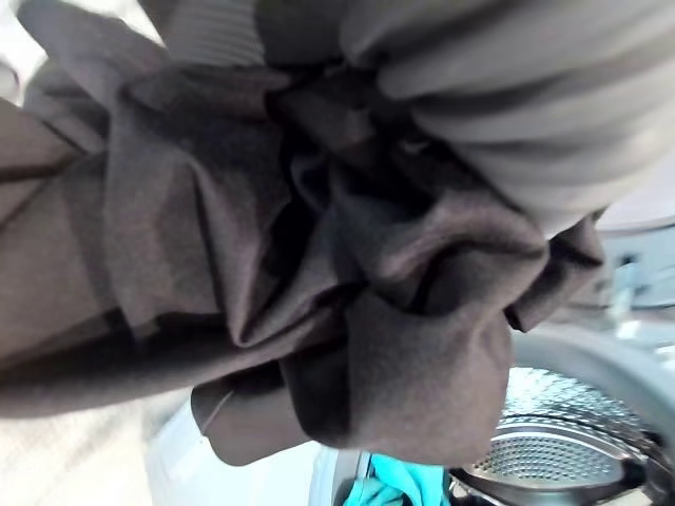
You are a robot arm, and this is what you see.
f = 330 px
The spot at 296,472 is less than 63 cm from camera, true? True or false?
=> true
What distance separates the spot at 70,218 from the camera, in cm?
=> Depth: 7.8 cm.
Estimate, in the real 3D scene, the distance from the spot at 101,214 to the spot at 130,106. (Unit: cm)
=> They're about 2.5 cm apart.
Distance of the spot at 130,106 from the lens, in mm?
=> Around 71 mm.
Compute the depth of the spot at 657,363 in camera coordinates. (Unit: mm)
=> I'd estimate 249 mm.
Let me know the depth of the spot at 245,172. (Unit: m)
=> Roughly 0.070 m from the viewpoint.
